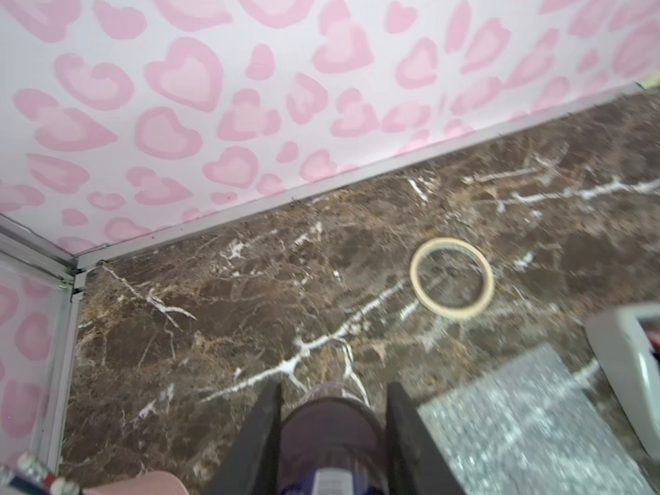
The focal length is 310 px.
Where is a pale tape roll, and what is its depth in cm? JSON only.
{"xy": [437, 244], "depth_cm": 39.2}
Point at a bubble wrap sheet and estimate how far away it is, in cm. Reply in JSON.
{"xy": [527, 444], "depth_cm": 29.2}
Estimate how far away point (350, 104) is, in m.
0.402
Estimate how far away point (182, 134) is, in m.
0.370
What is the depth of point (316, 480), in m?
0.070
